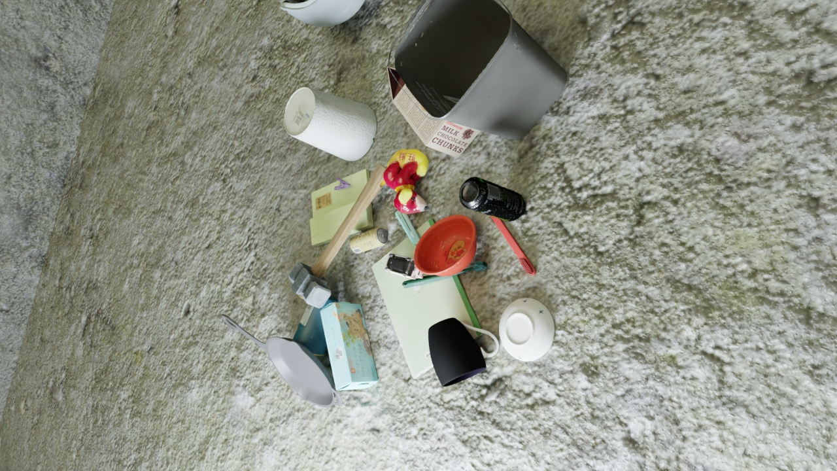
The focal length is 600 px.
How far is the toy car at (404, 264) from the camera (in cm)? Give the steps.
Edges: (386, 263), (422, 273)
Real size ≈ 7.3 cm
Size in pixels = √((422 − 386)² + (273 − 263)²) = 37 px
Distance from the camera = focal length × real size ÷ size in pixels = 600 × 7.3 ÷ 37 = 118.4 cm
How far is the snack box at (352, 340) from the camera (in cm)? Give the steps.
Edges: (340, 302), (358, 389)
Real size ≈ 18.2 cm
Size in pixels = √((358 − 340)² + (389 − 302)²) = 89 px
Distance from the camera = focal length × real size ÷ size in pixels = 600 × 18.2 ÷ 89 = 122.7 cm
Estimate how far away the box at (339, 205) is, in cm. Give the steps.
Edges: (368, 170), (312, 245)
Real size ≈ 20.8 cm
Size in pixels = √((368 − 312)² + (245 − 170)²) = 94 px
Distance from the camera = focal length × real size ÷ size in pixels = 600 × 20.8 ÷ 94 = 132.8 cm
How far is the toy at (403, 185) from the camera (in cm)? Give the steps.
Edges: (404, 149), (404, 214)
Real size ≈ 12.9 cm
Size in pixels = 214 − 149 = 65 px
Distance from the camera = focal length × real size ÷ size in pixels = 600 × 12.9 ÷ 65 = 119.1 cm
